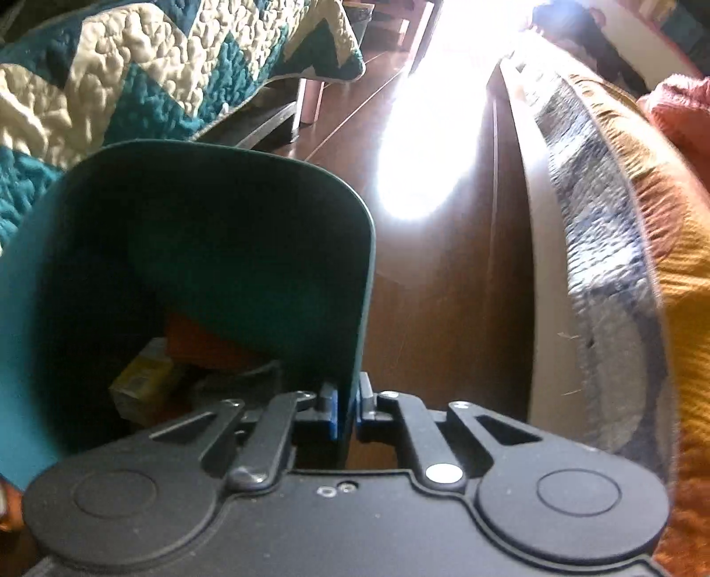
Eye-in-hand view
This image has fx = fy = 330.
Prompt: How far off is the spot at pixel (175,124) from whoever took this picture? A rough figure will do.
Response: Approx. 0.27 m.

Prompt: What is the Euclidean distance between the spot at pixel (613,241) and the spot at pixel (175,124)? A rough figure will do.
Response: Approx. 0.44 m.

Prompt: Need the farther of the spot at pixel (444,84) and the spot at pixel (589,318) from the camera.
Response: The spot at pixel (444,84).

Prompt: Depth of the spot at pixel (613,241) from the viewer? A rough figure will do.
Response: Approx. 0.22 m.

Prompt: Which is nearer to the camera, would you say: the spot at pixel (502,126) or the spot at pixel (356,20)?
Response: The spot at pixel (356,20).

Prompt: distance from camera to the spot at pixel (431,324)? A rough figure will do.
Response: Approx. 0.49 m.

